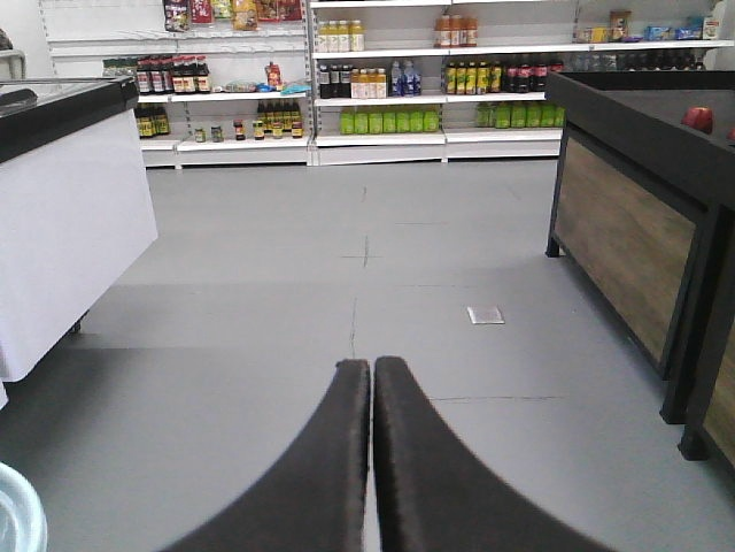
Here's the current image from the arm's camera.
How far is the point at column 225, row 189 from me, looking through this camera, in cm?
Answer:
That's 351 cm.
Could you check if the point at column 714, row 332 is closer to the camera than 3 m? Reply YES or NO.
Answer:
YES
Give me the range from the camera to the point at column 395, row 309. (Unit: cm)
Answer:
About 208 cm from the camera.
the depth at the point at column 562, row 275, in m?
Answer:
The point at column 562, row 275 sits about 2.30 m away.
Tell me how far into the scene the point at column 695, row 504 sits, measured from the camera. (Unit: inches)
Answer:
50 in from the camera.
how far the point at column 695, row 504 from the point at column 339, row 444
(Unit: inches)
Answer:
Best guess: 58 in.
